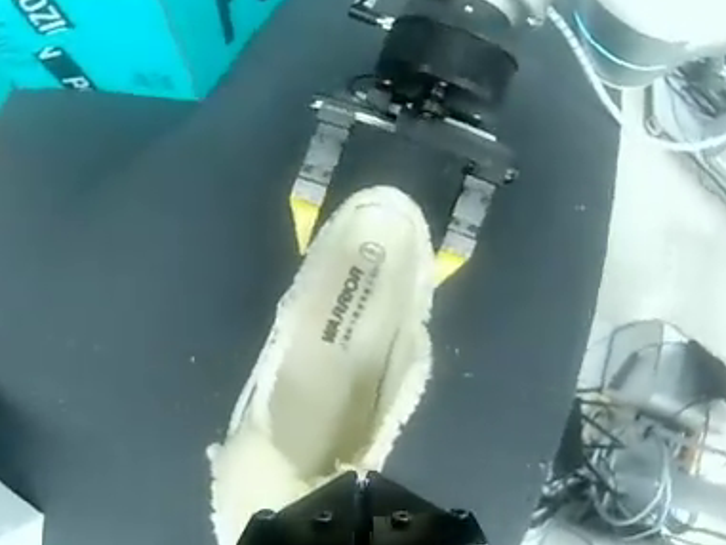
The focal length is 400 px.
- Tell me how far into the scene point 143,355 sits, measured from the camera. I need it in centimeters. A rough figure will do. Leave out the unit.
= 26
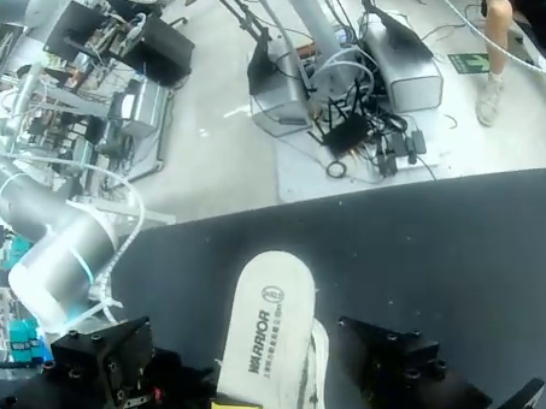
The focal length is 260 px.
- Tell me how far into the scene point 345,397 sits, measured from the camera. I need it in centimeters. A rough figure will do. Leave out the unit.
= 26
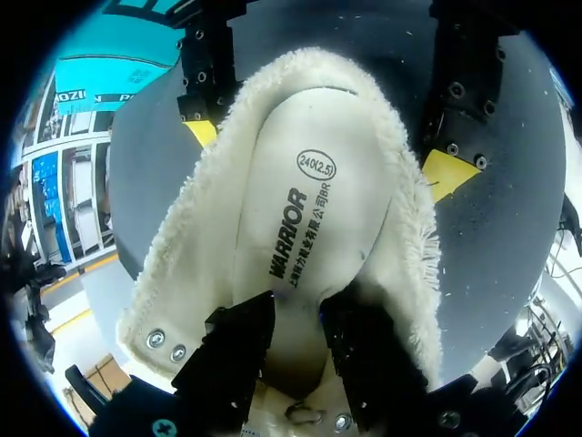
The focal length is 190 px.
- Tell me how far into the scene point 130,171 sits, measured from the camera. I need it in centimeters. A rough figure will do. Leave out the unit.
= 23
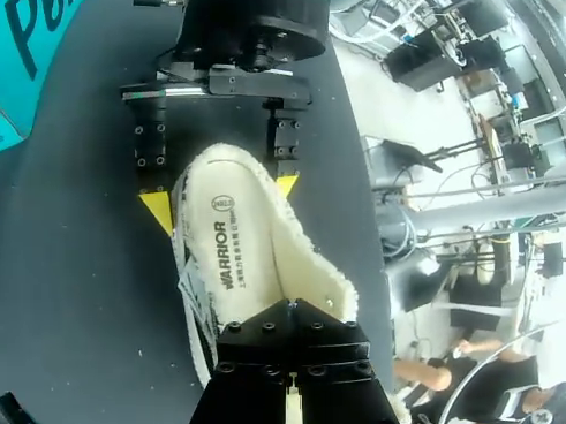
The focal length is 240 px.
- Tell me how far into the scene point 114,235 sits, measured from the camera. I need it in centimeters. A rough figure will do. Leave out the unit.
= 17
